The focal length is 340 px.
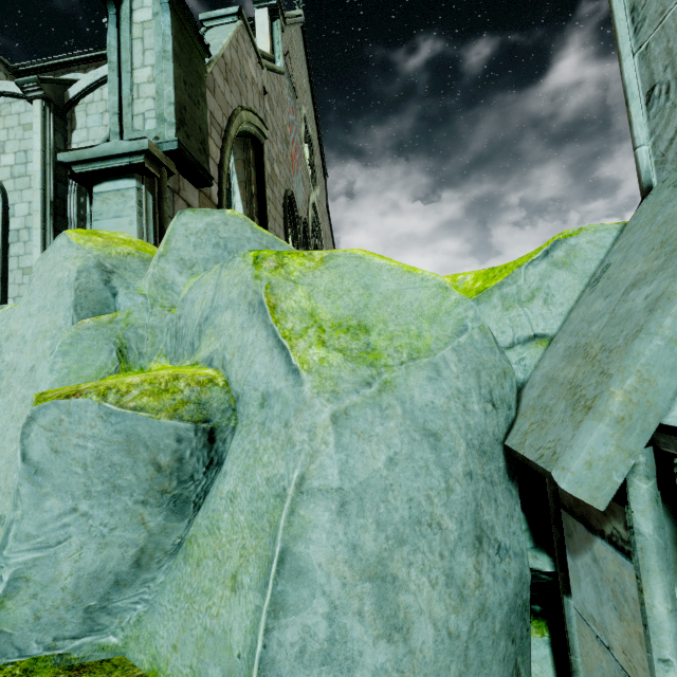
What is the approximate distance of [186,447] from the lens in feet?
5.33

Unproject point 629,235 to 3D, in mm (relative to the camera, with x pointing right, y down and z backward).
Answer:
(1638, -580, -1902)

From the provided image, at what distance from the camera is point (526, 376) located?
2111 millimetres

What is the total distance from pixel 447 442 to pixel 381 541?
53 cm

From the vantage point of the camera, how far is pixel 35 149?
9.53 metres

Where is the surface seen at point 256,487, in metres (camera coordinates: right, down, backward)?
(-0.37, 0.67, -1.53)

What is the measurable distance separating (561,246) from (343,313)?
4.89ft

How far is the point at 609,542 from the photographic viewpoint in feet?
4.84

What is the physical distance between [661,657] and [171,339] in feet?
11.3

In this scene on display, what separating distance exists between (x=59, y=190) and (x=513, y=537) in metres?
13.2

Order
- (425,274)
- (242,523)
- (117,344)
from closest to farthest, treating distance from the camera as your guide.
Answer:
(242,523)
(425,274)
(117,344)

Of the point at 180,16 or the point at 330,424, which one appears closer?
the point at 330,424

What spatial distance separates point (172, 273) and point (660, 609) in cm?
394

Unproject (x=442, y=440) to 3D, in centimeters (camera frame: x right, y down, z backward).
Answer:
(50, 49, -161)

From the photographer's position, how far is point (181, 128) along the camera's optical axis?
4.49 m

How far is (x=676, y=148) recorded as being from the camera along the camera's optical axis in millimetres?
1823

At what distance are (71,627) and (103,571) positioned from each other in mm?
244

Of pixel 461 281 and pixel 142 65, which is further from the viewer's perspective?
pixel 142 65

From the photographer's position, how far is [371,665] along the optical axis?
1.34 m

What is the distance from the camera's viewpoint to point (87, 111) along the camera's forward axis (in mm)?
10195

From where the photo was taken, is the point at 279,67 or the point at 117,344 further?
the point at 279,67

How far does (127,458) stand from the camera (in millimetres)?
1584

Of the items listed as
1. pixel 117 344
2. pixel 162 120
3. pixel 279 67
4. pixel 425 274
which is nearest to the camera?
pixel 425 274
